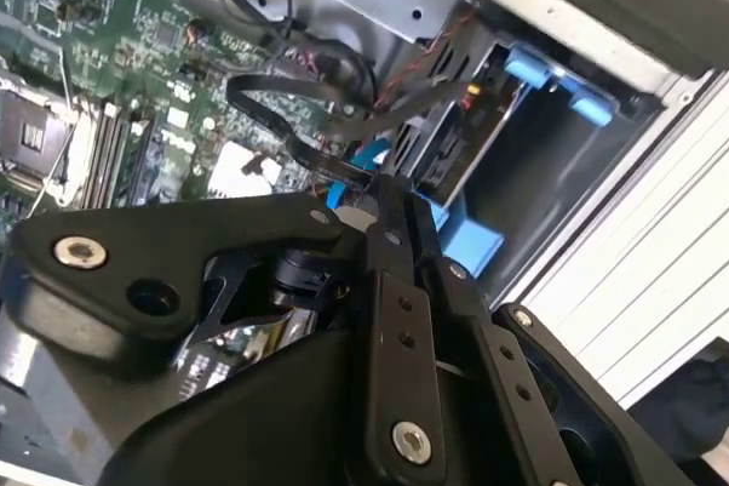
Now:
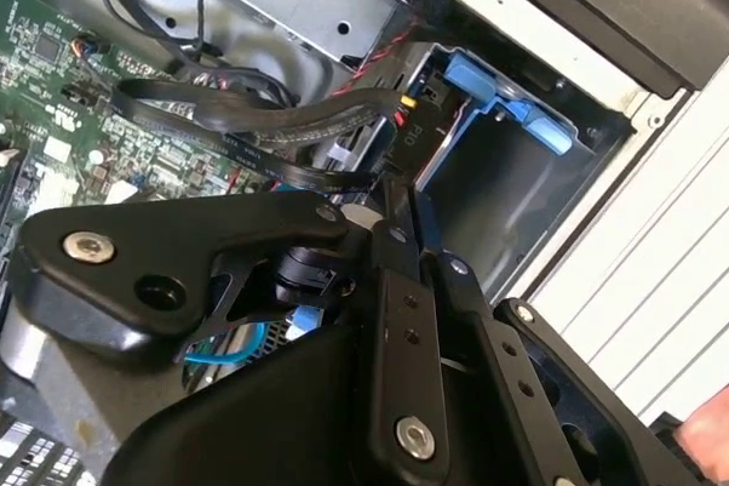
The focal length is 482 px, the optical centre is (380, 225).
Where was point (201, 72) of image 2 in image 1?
[291, 46]
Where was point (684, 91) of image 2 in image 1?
[712, 72]
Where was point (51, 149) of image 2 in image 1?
[173, 118]
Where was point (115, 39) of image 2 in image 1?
[218, 20]
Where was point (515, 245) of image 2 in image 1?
[564, 197]
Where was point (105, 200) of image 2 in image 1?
[217, 158]
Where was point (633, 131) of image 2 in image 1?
[664, 107]
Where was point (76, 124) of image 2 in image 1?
[191, 95]
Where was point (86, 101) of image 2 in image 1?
[199, 77]
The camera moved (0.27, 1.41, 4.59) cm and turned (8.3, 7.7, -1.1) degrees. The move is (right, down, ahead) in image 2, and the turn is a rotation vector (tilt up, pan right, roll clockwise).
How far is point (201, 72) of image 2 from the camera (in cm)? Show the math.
Same point in image 1: (291, 46)
Lens distortion: small
Without the rotation = (291, 46) rotated by (-8.3, -7.7, 1.1) degrees = (230, 115)
Disparity in y = 115 - 72 = 43 px
Pixels from centre = 115 - 225 = -110 px
Depth = (focal length * move down - pixels from centre * move ahead) / disparity = (482 * 1.41 - (-110) * 4.59) / 43 = (679.62 - (-504.9)) / 43 = 1184.52 / 43 = 27.5 cm
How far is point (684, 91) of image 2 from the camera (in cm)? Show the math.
Same point in image 1: (712, 72)
Lens distortion: small
Without the rotation = (712, 72) rotated by (-8.3, -7.7, 1.1) degrees = (617, 160)
Disparity in y = 160 - 91 = 69 px
Pixels from centre = 160 - 225 = -65 px
Depth = (focal length * move down - pixels from centre * move ahead) / disparity = (482 * 1.41 - (-65) * 4.59) / 69 = (679.62 - (-298.35)) / 69 = 977.97 / 69 = 14.2 cm
